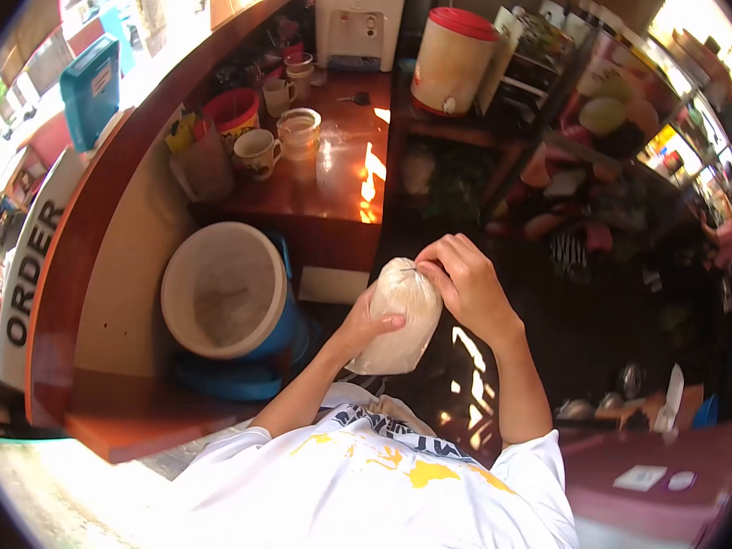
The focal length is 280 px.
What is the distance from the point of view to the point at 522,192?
3.991 feet

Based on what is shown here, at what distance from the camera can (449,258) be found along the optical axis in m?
0.283

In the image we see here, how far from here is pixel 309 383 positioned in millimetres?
360

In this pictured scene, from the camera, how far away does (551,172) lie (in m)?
1.032

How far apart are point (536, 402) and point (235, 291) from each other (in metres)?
0.677

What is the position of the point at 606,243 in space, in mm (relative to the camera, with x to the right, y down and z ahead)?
(1696, -207, 1435)

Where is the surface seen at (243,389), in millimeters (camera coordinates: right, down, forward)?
(-367, 344, 736)

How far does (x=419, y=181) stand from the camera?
1373 millimetres

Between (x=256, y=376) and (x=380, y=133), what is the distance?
0.855 meters

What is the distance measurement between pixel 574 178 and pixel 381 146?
1.021m

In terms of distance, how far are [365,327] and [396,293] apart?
5.9cm

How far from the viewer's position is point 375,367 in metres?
0.398

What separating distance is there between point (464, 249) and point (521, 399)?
198 millimetres

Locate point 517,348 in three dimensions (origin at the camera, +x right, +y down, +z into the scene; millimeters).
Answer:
(169, 84, 276)

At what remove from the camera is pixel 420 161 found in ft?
4.250

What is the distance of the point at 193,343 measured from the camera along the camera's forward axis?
50.2 centimetres

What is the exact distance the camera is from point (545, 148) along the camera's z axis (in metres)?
0.915
